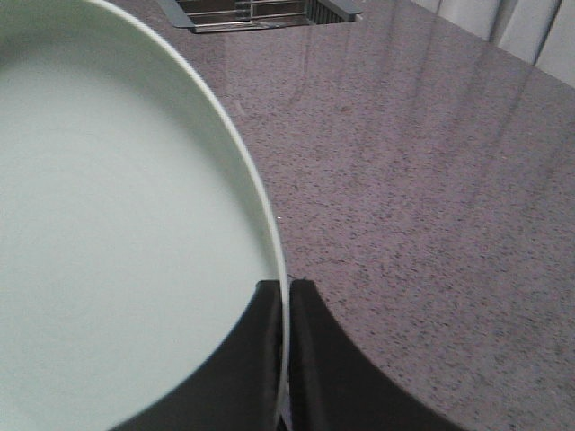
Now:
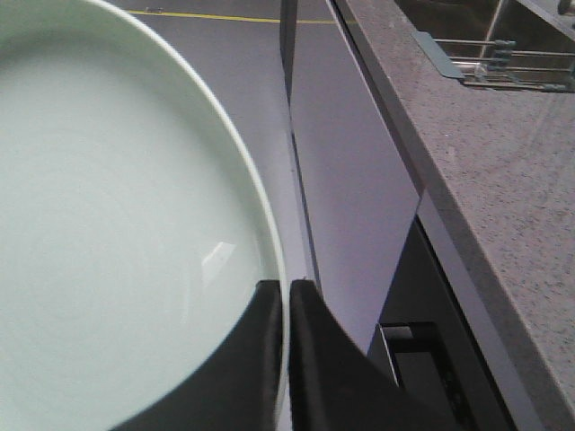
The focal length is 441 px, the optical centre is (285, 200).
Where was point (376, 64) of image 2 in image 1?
hidden
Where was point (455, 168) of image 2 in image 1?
hidden
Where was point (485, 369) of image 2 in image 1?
hidden
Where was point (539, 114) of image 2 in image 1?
[253, 46]
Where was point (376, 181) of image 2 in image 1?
hidden
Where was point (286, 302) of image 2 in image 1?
on the gripper
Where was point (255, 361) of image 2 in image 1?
on the gripper
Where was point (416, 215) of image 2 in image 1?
hidden
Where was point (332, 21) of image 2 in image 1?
out of view
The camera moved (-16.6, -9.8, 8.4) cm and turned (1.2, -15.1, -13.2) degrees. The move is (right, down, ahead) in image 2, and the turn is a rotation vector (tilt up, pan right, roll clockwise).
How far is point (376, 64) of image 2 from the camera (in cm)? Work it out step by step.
Match in image 1: hidden, so can't triangulate
Estimated depth ≈ 75.0 cm
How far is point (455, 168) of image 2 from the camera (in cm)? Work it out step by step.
Match in image 1: hidden, so can't triangulate
Estimated depth ≈ 51.6 cm
